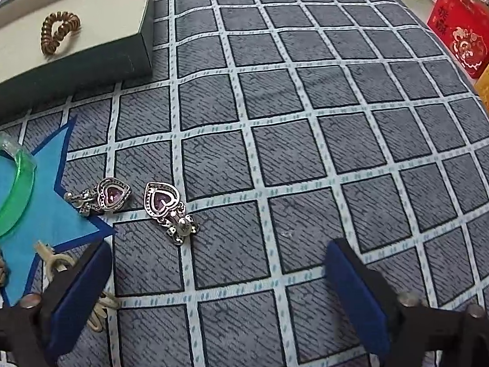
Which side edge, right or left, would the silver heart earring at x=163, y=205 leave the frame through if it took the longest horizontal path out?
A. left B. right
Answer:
B
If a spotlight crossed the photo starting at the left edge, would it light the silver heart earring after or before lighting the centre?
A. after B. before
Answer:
B
